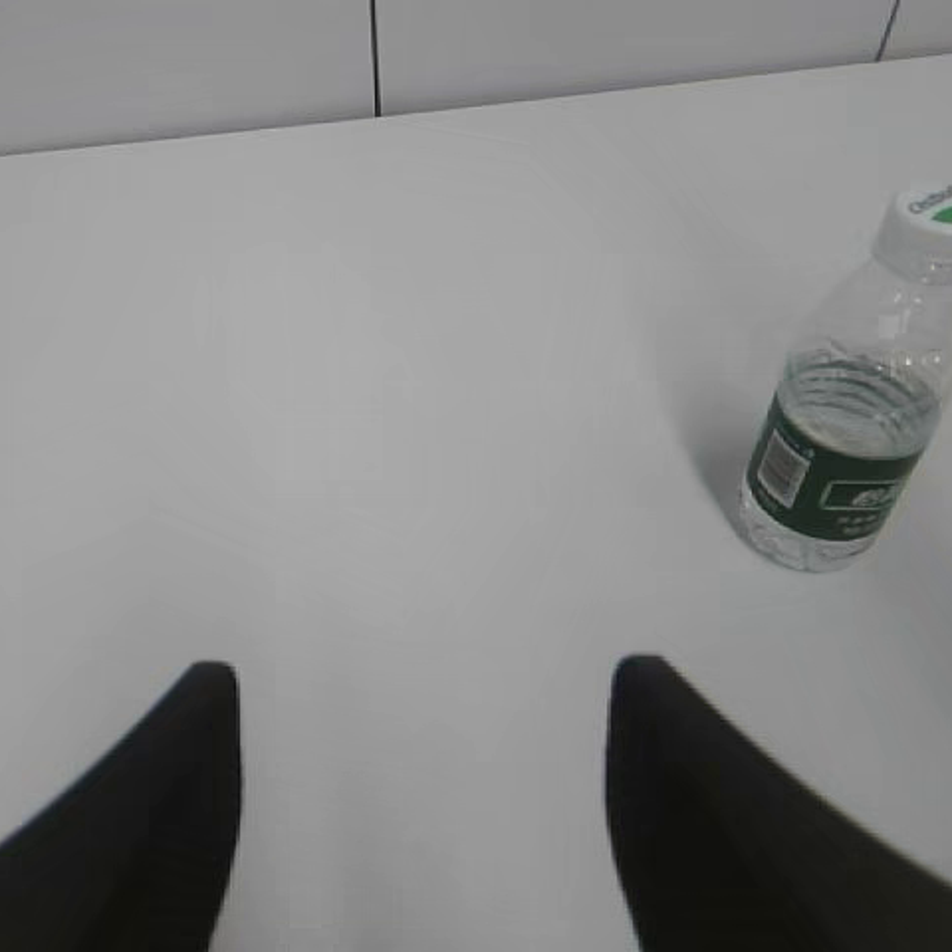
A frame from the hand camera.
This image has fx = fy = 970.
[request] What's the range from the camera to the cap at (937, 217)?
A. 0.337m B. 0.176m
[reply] A
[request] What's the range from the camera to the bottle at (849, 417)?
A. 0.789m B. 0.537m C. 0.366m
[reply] C
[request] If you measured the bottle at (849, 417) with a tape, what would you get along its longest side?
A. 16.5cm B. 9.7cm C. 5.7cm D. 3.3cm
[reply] A
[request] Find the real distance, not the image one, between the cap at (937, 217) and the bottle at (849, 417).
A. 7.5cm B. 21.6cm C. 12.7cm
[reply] A
